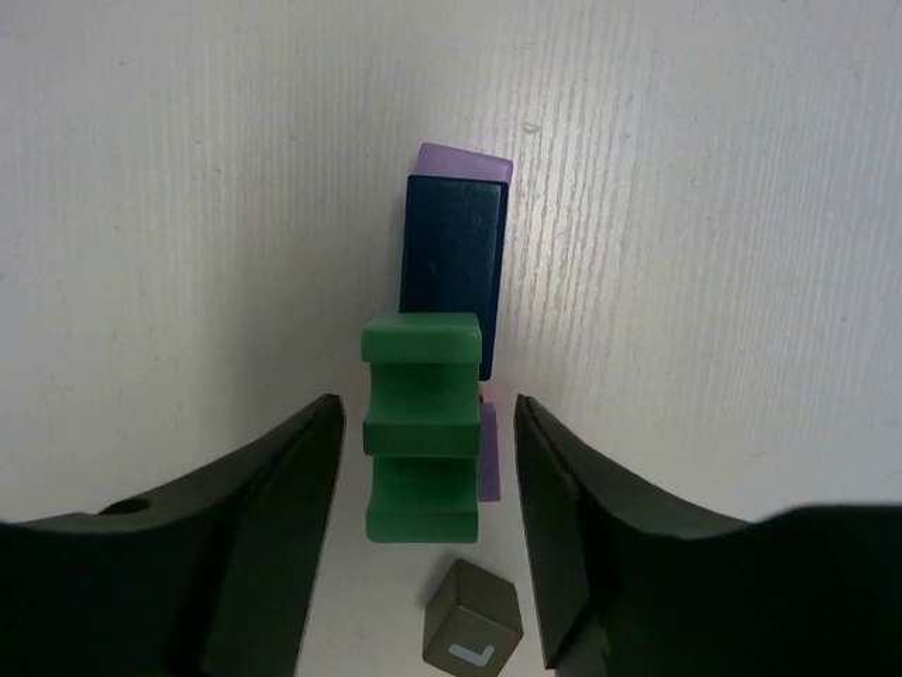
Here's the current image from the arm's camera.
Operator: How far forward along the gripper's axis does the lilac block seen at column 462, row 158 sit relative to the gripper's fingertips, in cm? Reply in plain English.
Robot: Along the tool axis, the lilac block seen at column 462, row 158 sits beyond the tool tip by 7.1 centimeters.
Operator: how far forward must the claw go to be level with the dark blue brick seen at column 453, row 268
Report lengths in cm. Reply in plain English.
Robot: Counting only the direction the gripper points, the dark blue brick seen at column 453, row 268 is ahead of the jaw tips by 3.9 centimeters.
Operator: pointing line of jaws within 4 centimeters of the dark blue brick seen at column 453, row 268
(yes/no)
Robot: yes
